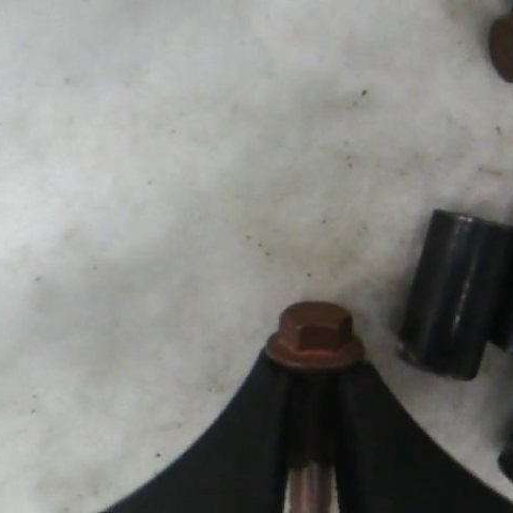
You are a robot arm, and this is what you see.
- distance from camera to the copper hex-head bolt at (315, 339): 10.7 centimetres
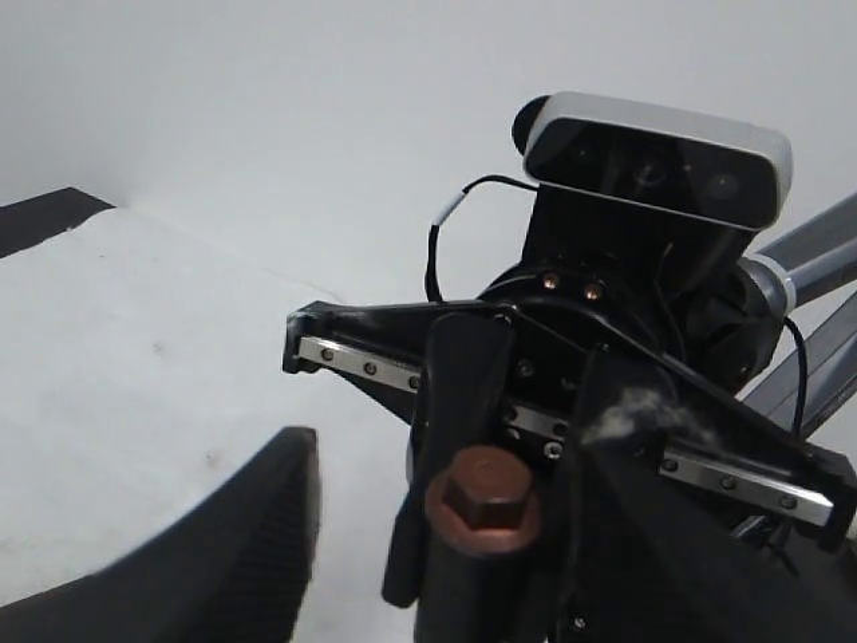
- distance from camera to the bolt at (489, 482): 11.1 centimetres
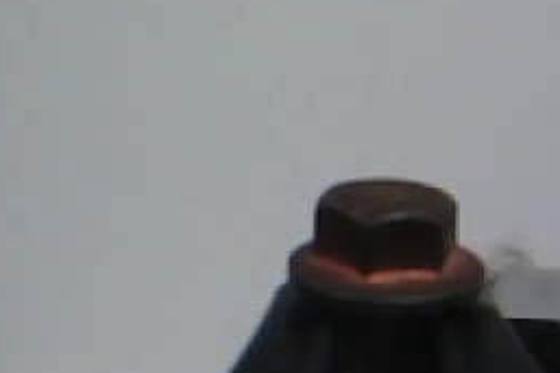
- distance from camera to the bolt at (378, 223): 10.4 centimetres
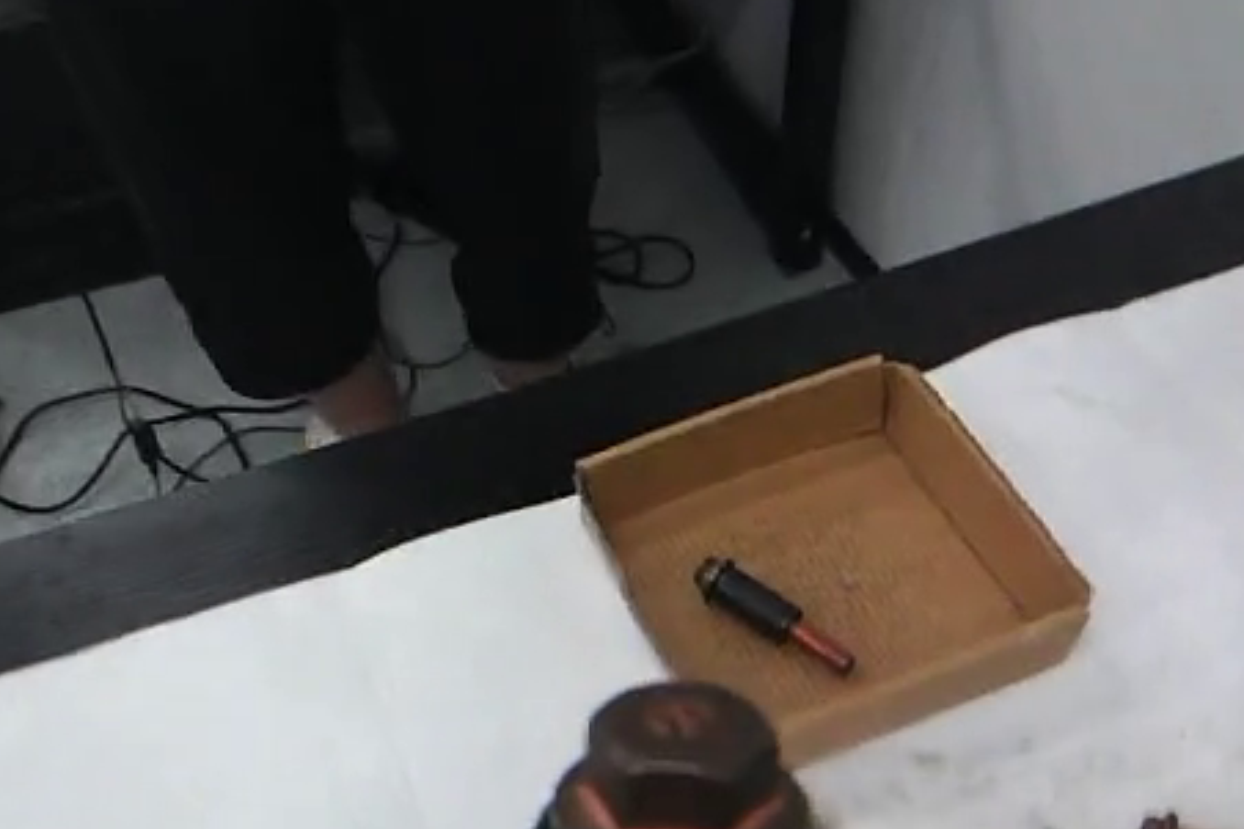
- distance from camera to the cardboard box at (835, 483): 61.1 centimetres
